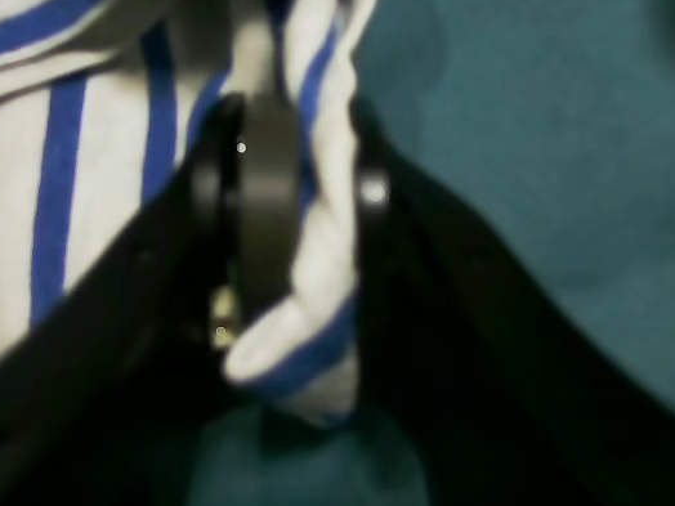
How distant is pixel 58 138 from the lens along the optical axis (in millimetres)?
115

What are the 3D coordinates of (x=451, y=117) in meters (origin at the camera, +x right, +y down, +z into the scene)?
(0.017, -0.020, 0.105)

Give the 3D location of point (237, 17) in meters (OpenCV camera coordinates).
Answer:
(-0.015, -0.036, 0.103)

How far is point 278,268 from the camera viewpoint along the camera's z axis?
9.4cm

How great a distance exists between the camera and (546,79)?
10.3cm

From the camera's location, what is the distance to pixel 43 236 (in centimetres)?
11.6

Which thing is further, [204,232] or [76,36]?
[76,36]

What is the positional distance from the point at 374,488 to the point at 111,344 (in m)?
0.07

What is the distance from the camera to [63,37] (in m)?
0.11

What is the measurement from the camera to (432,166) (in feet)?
0.35

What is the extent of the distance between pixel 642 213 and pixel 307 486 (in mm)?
71

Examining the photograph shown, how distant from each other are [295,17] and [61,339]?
54mm

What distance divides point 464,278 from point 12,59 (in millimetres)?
84

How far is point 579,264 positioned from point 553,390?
1.95 inches

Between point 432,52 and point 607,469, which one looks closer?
point 607,469

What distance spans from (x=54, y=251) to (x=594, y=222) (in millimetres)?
85

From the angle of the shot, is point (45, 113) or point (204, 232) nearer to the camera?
point (204, 232)

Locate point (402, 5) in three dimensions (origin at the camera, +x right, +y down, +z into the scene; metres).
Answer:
(0.009, -0.036, 0.101)

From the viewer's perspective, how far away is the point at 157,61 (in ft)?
0.37

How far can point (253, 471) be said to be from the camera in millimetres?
128

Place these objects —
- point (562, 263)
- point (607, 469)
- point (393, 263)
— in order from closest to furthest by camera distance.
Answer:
point (607, 469), point (393, 263), point (562, 263)

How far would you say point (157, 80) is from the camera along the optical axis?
0.368ft

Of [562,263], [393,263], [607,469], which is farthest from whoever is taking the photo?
[562,263]
